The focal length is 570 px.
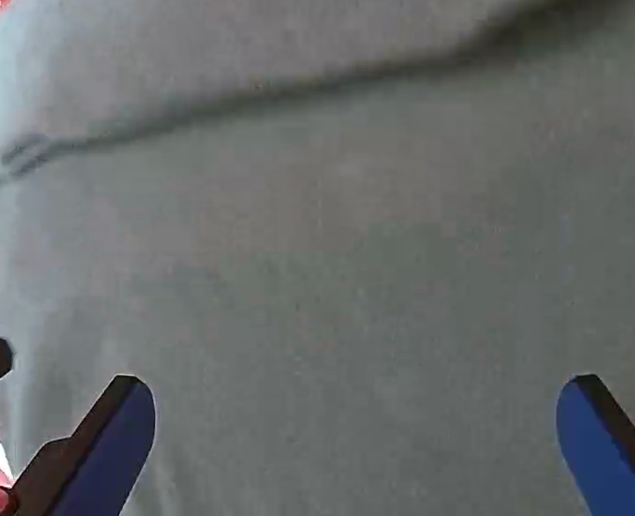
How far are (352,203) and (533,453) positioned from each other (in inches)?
3.28

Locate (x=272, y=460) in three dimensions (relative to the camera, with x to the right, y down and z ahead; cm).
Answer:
(-1.5, 6.5, 17.6)

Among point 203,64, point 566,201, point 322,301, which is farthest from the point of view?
point 203,64

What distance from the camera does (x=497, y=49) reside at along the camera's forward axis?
0.136 metres

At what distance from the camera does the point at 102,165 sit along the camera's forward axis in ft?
0.799

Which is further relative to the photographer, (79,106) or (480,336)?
(79,106)

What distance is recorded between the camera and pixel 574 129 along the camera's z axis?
0.124 metres

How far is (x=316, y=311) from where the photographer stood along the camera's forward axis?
16.4 cm

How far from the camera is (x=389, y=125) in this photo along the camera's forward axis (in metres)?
0.153

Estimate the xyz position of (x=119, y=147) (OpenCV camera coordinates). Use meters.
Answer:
(-0.087, -0.047, 0.236)

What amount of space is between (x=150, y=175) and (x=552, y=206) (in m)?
0.154

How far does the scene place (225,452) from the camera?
18.8cm

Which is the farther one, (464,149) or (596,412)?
(464,149)

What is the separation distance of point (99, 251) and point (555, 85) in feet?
0.636

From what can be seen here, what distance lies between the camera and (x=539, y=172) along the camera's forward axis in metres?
0.128

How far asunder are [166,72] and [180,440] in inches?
5.72

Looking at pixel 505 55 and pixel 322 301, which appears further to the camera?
pixel 322 301

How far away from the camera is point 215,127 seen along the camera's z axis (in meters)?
0.197

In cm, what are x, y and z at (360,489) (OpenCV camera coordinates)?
(1.2, 6.8, 15.8)

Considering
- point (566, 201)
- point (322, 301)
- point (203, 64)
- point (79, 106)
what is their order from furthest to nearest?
point (79, 106) → point (203, 64) → point (322, 301) → point (566, 201)

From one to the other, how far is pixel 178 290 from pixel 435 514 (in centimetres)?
11.6

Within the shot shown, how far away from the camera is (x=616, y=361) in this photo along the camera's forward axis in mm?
119
